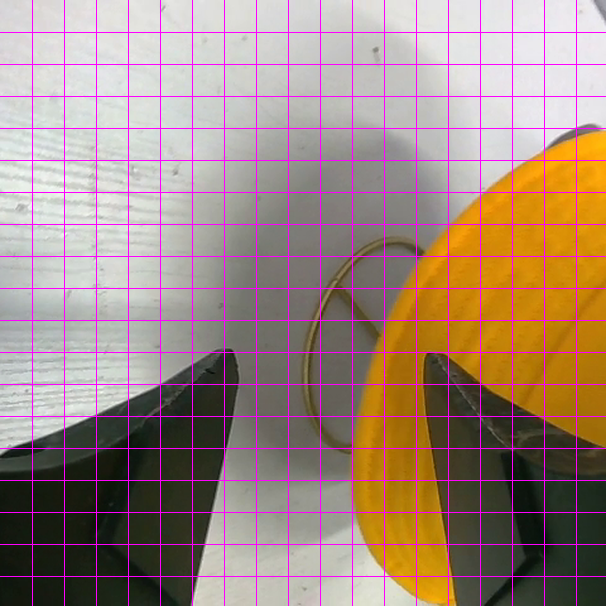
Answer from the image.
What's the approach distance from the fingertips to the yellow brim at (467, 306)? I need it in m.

About 0.029 m.

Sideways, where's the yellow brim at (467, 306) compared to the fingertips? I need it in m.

Probably 0.048 m to the right.

